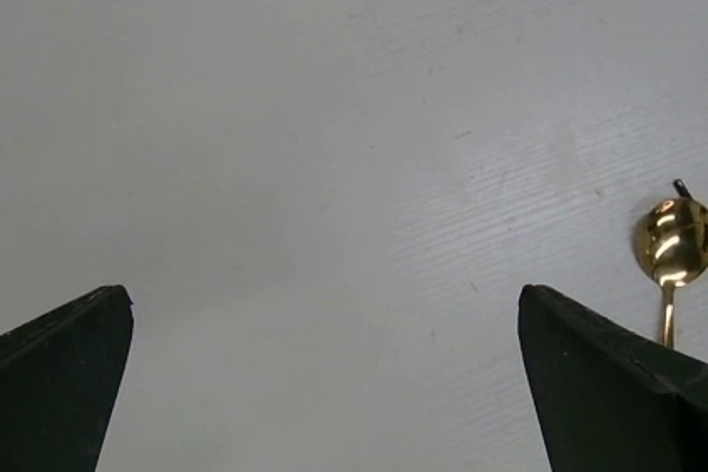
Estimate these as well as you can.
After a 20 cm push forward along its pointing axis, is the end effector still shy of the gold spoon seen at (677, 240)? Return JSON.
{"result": false}
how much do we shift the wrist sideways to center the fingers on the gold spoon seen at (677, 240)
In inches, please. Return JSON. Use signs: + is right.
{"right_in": 7.2}
